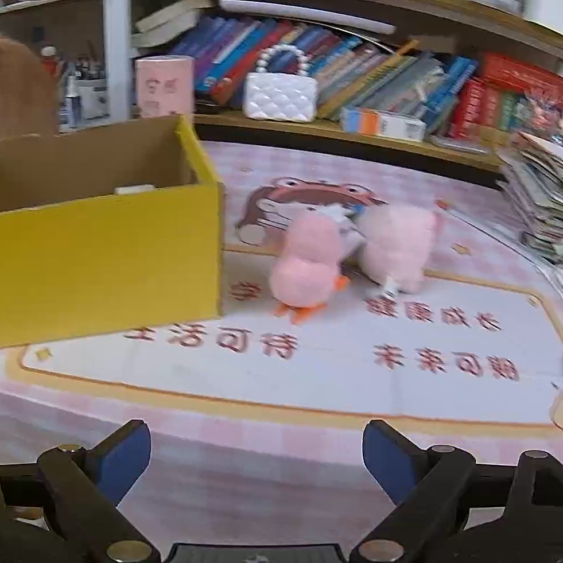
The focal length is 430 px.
If a camera held a short fixed distance away must tile images to capture a whole object, which of the toy or the box located at (26, 248) would need more tiles?
1) the toy
2) the box
2
If the robot must push one through a tight opening, which is the riskier choice, the box located at (26, 248) or the toy?
1) the toy
2) the box
2
